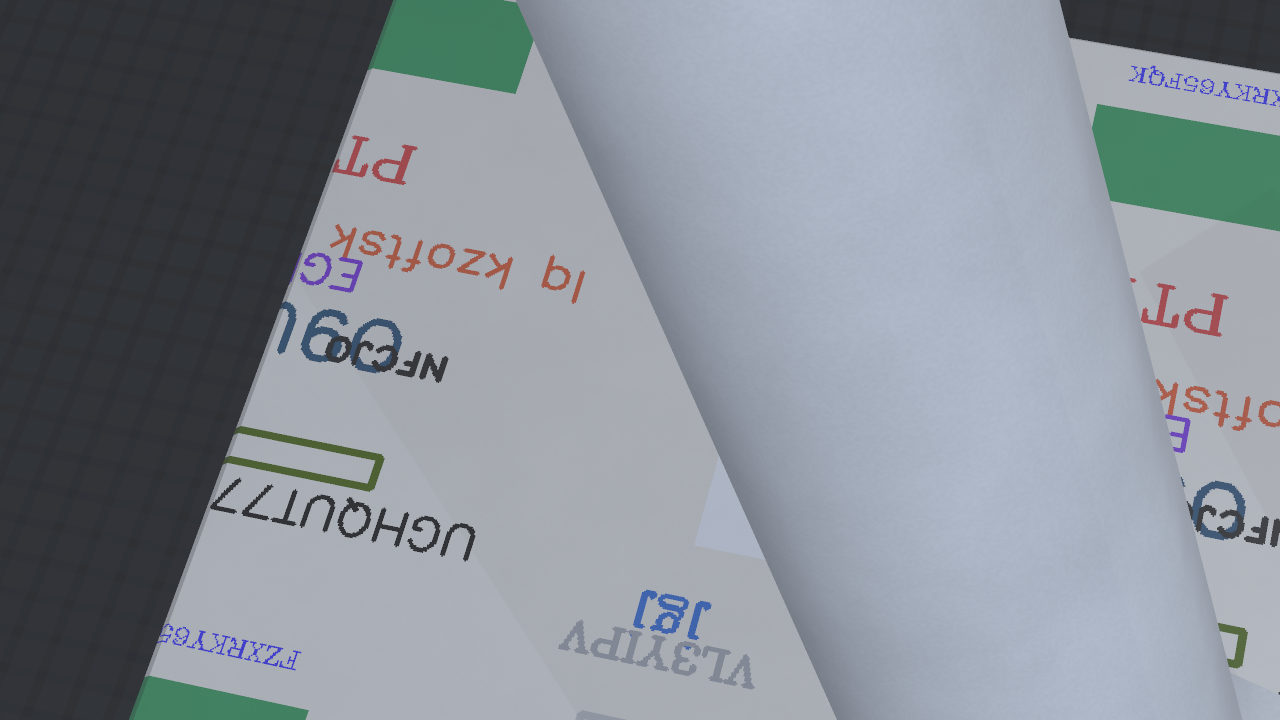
How far back from the lens is the spot at pixel x=1066, y=640? Answer: 503 mm
Let me know the depth of the spot at pixel x=686, y=229. Answer: 425 mm
Calculate the distance from the spot at pixel x=128, y=89 to the spot at pixel x=655, y=129. Answer: 1731 mm
